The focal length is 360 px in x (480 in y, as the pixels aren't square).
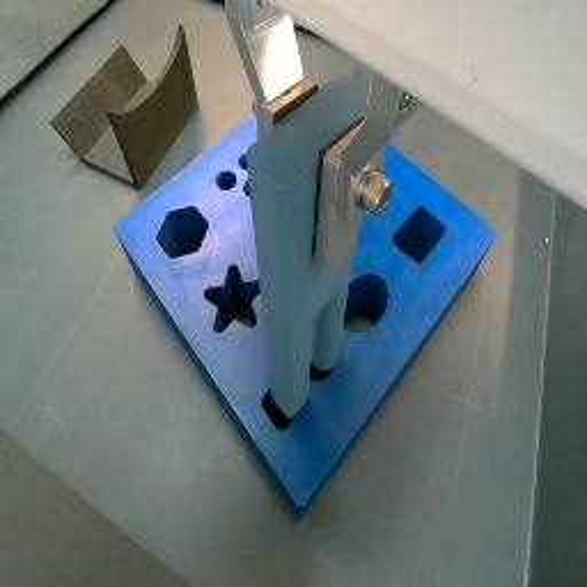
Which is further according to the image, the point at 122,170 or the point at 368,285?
the point at 122,170

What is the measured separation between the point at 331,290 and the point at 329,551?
0.151 m

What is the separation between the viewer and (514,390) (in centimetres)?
29.2

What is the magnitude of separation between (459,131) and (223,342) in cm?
34.2

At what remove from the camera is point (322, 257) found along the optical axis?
0.148 m

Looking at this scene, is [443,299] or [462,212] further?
[462,212]

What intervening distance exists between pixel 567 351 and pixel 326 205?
264 mm

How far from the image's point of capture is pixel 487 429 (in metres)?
0.280

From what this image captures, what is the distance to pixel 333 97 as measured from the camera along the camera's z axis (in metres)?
0.132

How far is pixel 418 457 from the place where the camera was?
272 mm

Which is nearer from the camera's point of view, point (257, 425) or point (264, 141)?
point (264, 141)

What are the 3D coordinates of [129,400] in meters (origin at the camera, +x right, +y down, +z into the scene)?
(-0.129, 0.064, 0.294)

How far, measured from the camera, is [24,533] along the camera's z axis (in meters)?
0.224

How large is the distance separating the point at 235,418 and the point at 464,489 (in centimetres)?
17.3

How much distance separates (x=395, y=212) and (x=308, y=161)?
0.206 m

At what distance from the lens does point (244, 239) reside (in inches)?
11.65

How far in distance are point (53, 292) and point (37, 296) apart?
15 millimetres

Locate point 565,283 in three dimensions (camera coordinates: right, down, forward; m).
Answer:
(0.247, -0.009, 0.315)

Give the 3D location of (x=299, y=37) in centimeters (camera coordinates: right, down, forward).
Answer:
(1.8, -27.3, 50.2)

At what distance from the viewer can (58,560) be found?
0.219 metres

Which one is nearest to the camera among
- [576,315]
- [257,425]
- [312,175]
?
[312,175]

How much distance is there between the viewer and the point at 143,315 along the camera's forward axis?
0.326m

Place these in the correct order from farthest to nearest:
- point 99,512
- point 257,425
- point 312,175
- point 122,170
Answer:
point 122,170 → point 99,512 → point 257,425 → point 312,175
